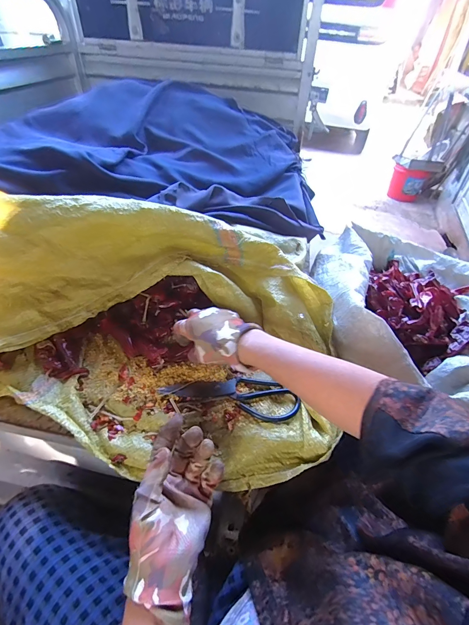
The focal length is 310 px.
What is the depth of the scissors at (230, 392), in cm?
45.2
